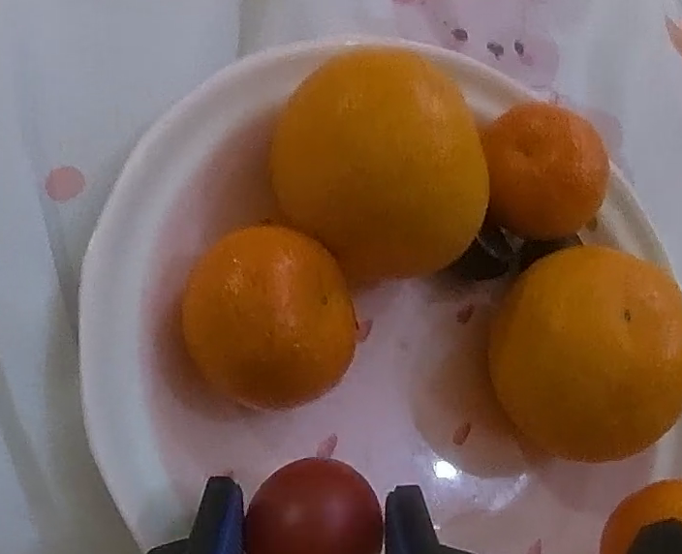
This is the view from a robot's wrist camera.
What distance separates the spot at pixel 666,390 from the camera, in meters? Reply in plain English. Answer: The depth of the spot at pixel 666,390 is 0.143 m.
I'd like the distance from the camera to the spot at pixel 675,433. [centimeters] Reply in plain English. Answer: The distance between the lens and the spot at pixel 675,433 is 17.6 cm.
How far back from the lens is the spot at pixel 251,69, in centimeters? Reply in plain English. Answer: From the lens, the spot at pixel 251,69 is about 15.9 cm away.
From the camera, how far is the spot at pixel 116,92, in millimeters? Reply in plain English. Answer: In camera coordinates, the spot at pixel 116,92 has a depth of 155 mm.
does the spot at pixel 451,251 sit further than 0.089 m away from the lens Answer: yes
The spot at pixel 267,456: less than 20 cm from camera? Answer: yes
